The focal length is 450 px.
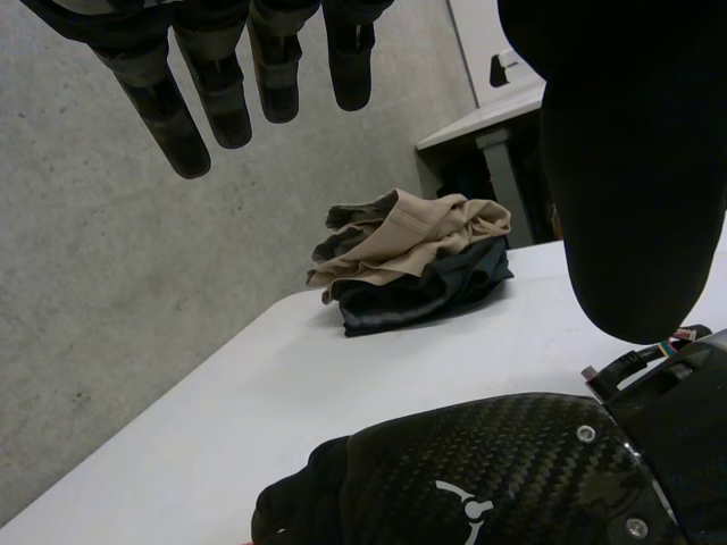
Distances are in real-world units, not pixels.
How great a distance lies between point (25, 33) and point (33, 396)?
19.75 inches

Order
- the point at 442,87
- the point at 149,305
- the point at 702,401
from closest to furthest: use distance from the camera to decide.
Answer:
the point at 702,401 → the point at 149,305 → the point at 442,87

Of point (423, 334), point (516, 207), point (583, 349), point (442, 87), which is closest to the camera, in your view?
point (583, 349)

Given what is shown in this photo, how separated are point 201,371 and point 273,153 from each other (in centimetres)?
53.1

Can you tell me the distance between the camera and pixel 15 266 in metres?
0.567

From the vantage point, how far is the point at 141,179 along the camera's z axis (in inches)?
28.90

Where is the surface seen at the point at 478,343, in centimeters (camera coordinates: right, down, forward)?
(12.5, 7.3, 48.7)

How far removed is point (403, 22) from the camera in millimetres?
1851

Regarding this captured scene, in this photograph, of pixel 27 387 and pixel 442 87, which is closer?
pixel 27 387

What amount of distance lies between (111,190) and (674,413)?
0.760 meters

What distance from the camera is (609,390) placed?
190 mm

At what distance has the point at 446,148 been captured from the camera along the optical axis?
77.97 inches

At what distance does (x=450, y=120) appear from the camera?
2.151m

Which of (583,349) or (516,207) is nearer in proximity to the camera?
(583,349)

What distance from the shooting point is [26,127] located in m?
0.604

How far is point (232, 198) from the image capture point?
2.949 feet

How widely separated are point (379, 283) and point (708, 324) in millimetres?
338

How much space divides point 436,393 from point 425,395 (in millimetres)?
11

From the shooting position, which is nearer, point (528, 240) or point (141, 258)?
point (141, 258)

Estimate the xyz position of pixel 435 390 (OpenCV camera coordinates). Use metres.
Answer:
(0.070, 0.112, 0.437)

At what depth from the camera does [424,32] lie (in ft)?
6.677

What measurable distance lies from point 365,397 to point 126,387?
0.405m

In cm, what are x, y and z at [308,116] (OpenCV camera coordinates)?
(-14.7, -42.0, 116.7)
